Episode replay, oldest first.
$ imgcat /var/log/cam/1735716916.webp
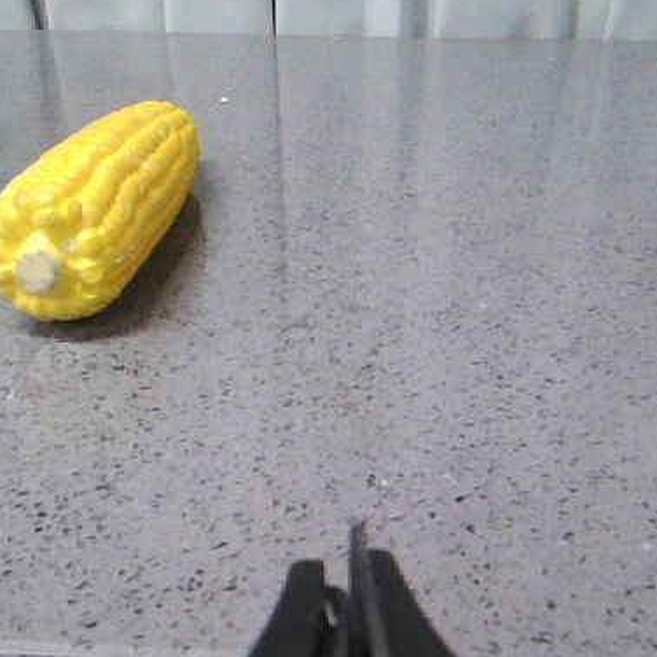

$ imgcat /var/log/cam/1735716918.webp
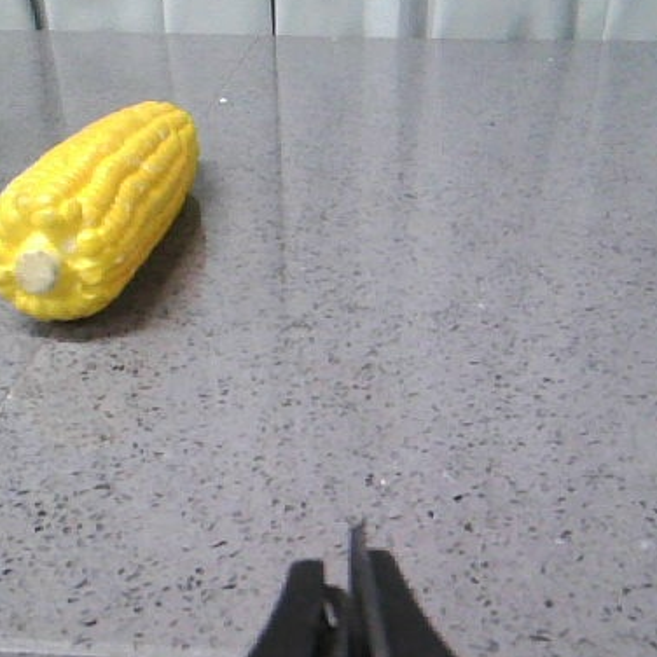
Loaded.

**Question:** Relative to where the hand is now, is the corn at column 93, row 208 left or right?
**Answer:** Hmm, left.

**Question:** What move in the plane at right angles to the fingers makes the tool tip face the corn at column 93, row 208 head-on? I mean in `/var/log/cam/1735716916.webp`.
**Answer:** Just 3.1in to the left and 1.1in up.

